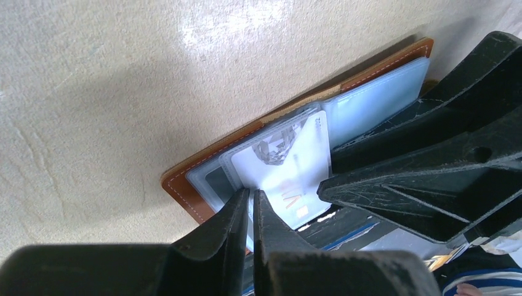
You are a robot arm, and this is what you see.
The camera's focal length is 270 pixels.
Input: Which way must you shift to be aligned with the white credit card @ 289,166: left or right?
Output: From what I can see, right.
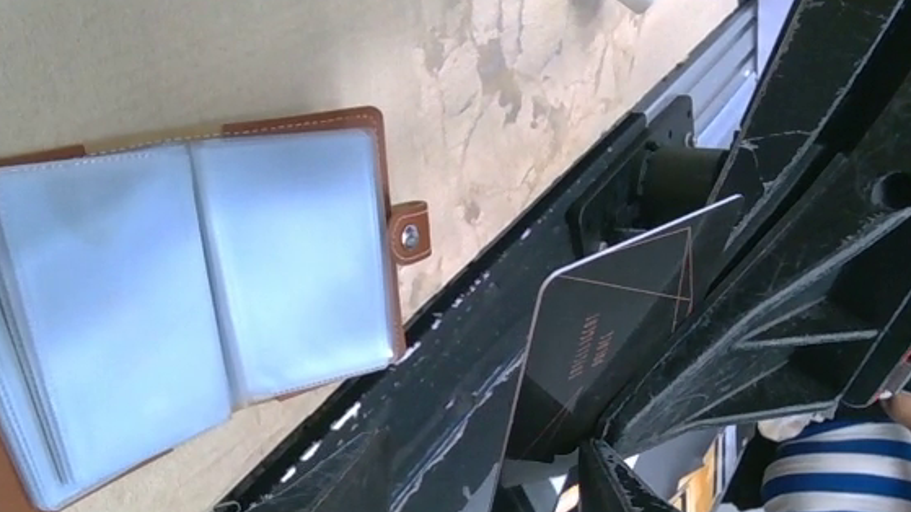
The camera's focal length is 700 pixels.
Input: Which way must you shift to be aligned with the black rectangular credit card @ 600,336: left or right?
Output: From what I can see, right.
